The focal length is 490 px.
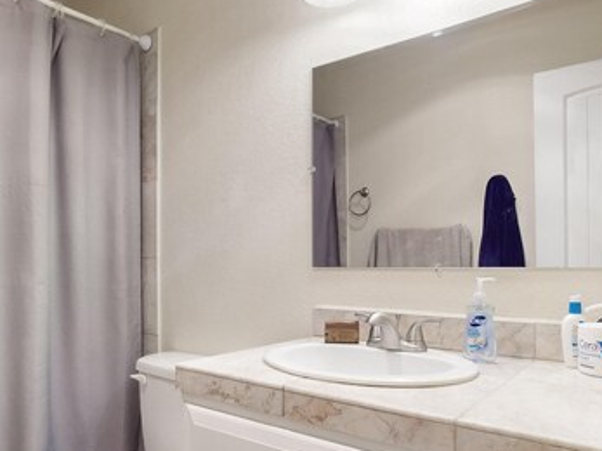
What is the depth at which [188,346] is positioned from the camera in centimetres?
180

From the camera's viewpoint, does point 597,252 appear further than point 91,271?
No

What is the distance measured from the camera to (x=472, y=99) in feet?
4.27

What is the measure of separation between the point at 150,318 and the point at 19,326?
51cm

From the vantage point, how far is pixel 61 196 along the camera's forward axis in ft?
5.58

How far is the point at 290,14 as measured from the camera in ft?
5.29

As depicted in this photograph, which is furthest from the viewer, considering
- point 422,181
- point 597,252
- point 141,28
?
point 141,28

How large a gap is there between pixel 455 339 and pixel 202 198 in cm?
102

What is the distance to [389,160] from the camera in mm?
1432

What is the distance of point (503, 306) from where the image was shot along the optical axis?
1210 mm

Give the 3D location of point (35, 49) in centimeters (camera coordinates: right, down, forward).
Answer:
(-90, -59, 163)

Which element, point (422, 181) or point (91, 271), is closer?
point (422, 181)

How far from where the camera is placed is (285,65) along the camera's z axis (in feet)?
5.28

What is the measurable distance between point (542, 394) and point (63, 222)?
1549 millimetres

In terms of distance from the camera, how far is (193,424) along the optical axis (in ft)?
3.24

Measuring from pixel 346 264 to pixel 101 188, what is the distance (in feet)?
3.23

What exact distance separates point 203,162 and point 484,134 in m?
0.97

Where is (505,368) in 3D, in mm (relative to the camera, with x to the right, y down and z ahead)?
(424, 303, 1043)

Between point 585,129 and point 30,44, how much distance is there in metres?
1.65

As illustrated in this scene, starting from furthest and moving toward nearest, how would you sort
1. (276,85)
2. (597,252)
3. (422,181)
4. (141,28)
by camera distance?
1. (141,28)
2. (276,85)
3. (422,181)
4. (597,252)

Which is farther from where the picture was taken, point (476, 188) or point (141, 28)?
point (141, 28)

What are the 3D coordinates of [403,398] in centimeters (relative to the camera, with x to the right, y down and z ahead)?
(16, 28, 80)

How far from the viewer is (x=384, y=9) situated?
4.71 ft
